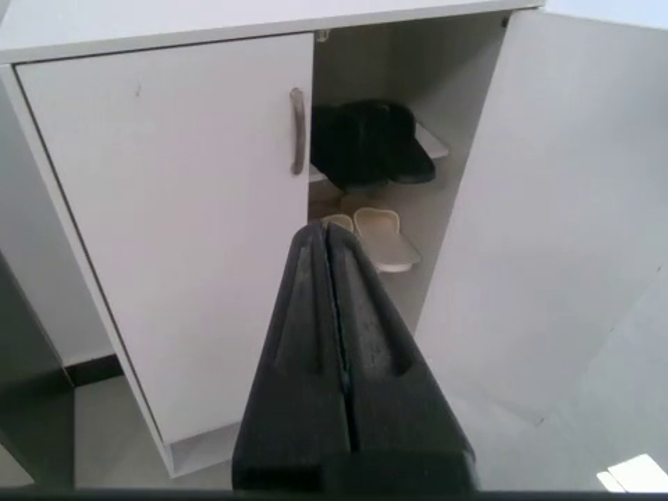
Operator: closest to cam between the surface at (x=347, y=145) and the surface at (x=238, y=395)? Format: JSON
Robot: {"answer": "surface at (x=347, y=145)"}
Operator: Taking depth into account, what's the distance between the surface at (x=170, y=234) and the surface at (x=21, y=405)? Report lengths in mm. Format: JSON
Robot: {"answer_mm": 457}
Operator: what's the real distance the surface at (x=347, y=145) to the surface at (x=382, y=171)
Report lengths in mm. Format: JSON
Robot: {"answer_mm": 70}
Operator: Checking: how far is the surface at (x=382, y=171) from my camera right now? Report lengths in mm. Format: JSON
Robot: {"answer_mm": 629}
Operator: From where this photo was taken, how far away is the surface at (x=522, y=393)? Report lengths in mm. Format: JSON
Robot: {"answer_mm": 837}
